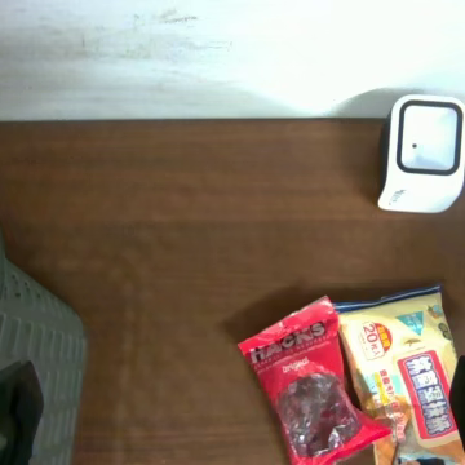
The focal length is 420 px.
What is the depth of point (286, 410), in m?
0.446
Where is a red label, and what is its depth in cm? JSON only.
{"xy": [421, 368], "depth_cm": 45.0}
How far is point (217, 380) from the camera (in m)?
0.482
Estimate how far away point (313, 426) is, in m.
0.435
